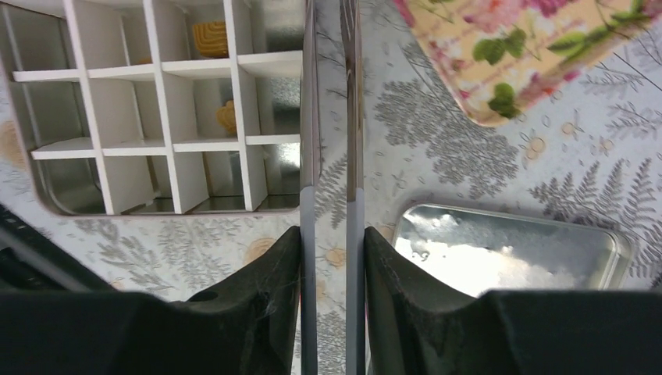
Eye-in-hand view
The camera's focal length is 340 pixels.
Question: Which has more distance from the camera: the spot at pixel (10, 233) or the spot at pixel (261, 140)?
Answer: The spot at pixel (10, 233).

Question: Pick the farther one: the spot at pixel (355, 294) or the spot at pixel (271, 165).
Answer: The spot at pixel (271, 165).

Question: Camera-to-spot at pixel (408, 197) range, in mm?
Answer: 265 millimeters.

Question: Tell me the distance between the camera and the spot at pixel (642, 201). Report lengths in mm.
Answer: 260 millimeters.

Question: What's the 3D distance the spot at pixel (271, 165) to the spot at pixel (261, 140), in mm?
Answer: 41 millimeters.

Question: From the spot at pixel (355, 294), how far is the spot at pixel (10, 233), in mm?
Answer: 339 millimeters.

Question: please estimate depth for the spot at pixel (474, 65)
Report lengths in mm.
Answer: 237 millimeters.

